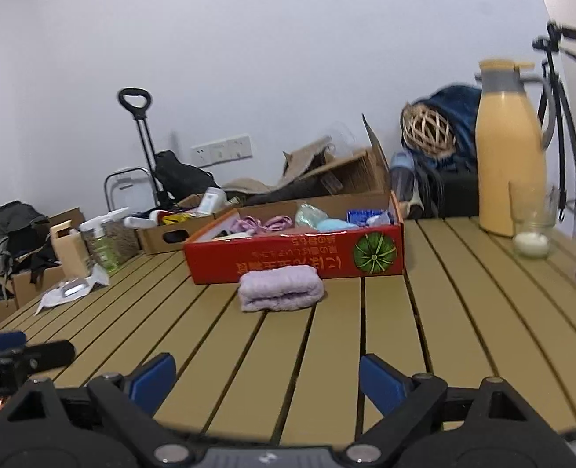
dist the spot at (16,146) to the spot at (177,32)?
[A] 23.4cm
[B] 40.3cm
[C] 69.4cm
[D] 119.4cm

[D]

Tell me by how much the spot at (105,169) is farther from the camera than the spot at (177,32).
[A] 13.5cm
[B] 7.6cm
[C] 24.1cm

[C]

Is the spot at (147,245) more in the foreground than the spot at (16,146)?
[A] No
[B] Yes

[B]

Distance of the spot at (106,34) from camera < 280cm?
[A] No
[B] Yes

[B]

